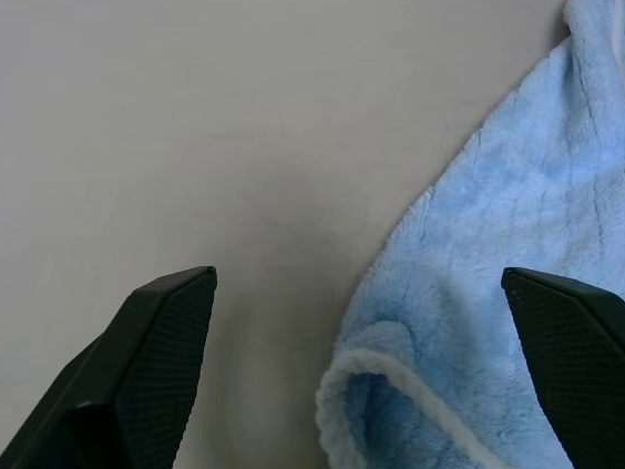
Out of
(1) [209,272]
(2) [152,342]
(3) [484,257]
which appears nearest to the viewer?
(2) [152,342]

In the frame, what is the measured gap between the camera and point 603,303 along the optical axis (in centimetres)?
7.3

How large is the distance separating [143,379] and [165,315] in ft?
0.038

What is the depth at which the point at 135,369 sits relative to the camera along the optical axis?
0.062 m

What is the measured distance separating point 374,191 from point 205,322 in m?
0.102

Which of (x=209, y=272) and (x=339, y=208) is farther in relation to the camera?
(x=339, y=208)

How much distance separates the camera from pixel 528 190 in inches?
6.94

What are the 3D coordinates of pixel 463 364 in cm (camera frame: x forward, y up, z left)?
(12.7, -3.8, -4.4)

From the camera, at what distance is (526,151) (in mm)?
185

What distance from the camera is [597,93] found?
0.639 feet

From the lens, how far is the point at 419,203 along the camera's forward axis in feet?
0.554

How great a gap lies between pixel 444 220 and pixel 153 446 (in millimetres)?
128

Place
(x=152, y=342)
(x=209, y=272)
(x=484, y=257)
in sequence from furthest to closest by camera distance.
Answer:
(x=484, y=257)
(x=209, y=272)
(x=152, y=342)

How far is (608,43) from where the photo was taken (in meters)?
0.217

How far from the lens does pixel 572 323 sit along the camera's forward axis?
75mm

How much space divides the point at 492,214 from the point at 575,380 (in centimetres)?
10.3

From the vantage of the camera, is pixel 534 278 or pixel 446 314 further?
pixel 446 314

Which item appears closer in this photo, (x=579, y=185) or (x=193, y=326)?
(x=193, y=326)

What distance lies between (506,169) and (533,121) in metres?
0.032

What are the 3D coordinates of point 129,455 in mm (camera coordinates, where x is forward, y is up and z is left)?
(60, -31, 26)

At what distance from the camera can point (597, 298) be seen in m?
0.074

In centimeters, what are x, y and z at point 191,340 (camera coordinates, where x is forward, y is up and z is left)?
(8.6, -2.1, 2.4)
